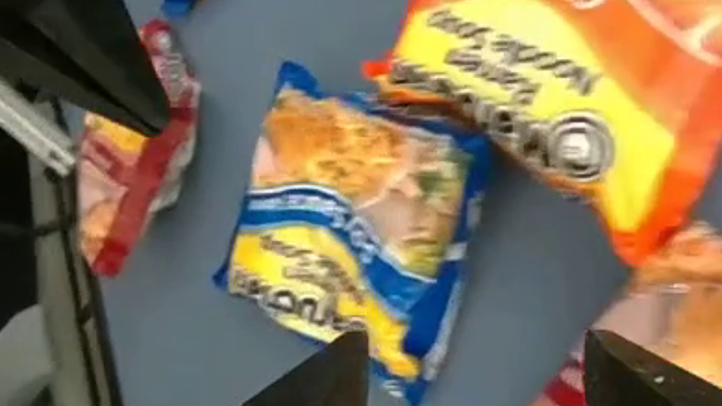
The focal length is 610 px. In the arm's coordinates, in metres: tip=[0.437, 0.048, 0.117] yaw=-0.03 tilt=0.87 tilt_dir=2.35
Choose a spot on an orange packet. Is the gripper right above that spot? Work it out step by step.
Orange packet: at (622, 58)
Where the gripper would land: (690, 373)
Gap right in the picture ≈ 0.001 m
Gap up in the picture ≈ 0.088 m
Picture right, in the arm's axes = (cos(yaw), sin(yaw)) = (cos(-0.03), sin(-0.03)) = (1.000, -0.030)
Picture up, in the arm's axes = (-sin(yaw), cos(yaw)) = (0.030, 1.000)
Move = gap right × picture right + gap up × picture up = 0.001 × (1.000, -0.030) + 0.088 × (0.030, 1.000) = (0.004, 0.088) m
New position = tip + move = (0.437, 0.048) + (0.004, 0.088) = (0.441, 0.136) m
Length of the move = √(0.004² + 0.088²) = 0.088 m
Lined up (within 0.02 m)? 0.088 ≥ 0.02, so no
